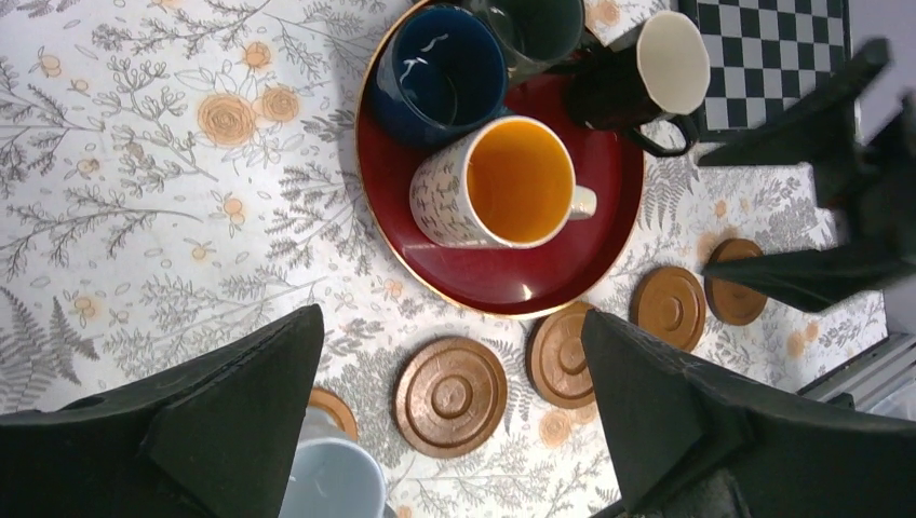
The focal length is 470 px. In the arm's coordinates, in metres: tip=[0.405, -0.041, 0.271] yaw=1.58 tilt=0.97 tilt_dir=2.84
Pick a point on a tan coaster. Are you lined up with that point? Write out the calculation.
Tan coaster: pixel (453, 389)
Where the gripper would land if lowered straight down: (332, 294)
Gap right in the image: about 0.108 m
Gap up in the image: about -0.087 m
Image right, in the arm's axes = (cos(yaw), sin(yaw)) = (cos(1.58), sin(1.58)) = (-0.009, 1.000)
Image up, in the arm's axes = (-sin(yaw), cos(yaw)) = (-1.000, -0.009)
Move = gap right * image right + gap up * image up = 0.108 * (-0.009, 1.000) + (-0.087) * (-1.000, -0.009) = (0.086, 0.109) m
New position = tip + move = (0.405, -0.041) + (0.086, 0.109) = (0.491, 0.068) m
Distance to move = sqrt(0.086^2 + 0.109^2) = 0.139 m
Lined up (within 0.02 m)? 0.139 >= 0.02, so no
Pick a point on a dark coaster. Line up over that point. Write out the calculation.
Dark coaster: pixel (669, 302)
Where the gripper would land if lowered straight down: (332, 294)
Gap right in the image: about 0.374 m
Gap up in the image: about -0.014 m
Image right, in the arm's axes = (cos(yaw), sin(yaw)) = (cos(1.58), sin(1.58)) = (-0.009, 1.000)
Image up, in the arm's axes = (-sin(yaw), cos(yaw)) = (-1.000, -0.009)
Move = gap right * image right + gap up * image up = 0.374 * (-0.009, 1.000) + (-0.014) * (-1.000, -0.009) = (0.011, 0.374) m
New position = tip + move = (0.405, -0.041) + (0.011, 0.374) = (0.416, 0.333) m
Distance to move = sqrt(0.011^2 + 0.374^2) = 0.374 m
Already lined up (within 0.02 m)? 0.374 >= 0.02, so no
